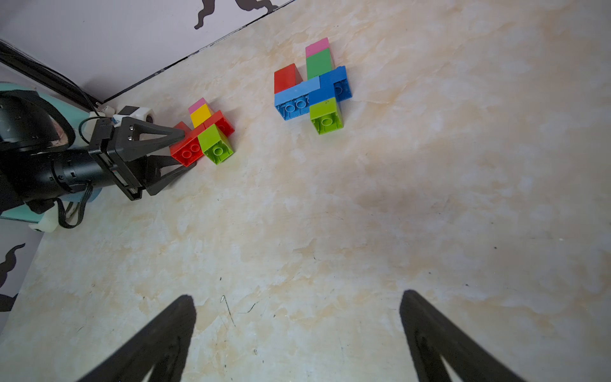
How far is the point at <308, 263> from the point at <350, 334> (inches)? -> Roughly 2.7 in.
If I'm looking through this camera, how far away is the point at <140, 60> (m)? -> Roughly 0.563 m.
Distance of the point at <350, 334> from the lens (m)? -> Roughly 0.188 m.
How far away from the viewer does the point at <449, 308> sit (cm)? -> Roughly 16.7 cm.
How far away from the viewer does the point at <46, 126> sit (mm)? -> Roughly 278 mm.
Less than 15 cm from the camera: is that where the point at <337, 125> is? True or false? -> False.
